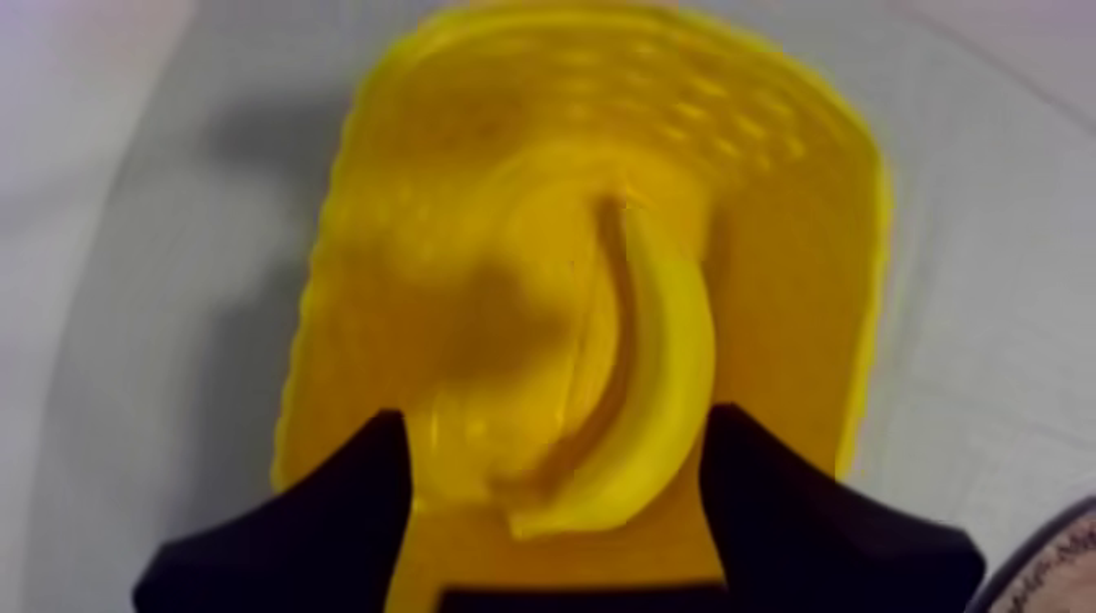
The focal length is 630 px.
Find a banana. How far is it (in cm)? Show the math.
Position in the image: (633, 462)
Edges: (584, 531), (683, 255)
Span in the image = sqrt((683 - 584)^2 + (531 - 255)^2) = 293 px
Real span ≈ 14.0 cm
Depth = focal length * real span / span in the image = 630 * 14.0 / 293 = 30.1 cm
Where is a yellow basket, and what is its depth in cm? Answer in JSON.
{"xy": [542, 106], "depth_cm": 27.3}
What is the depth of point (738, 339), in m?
0.274
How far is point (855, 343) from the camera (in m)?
0.191
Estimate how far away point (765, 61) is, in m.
0.201
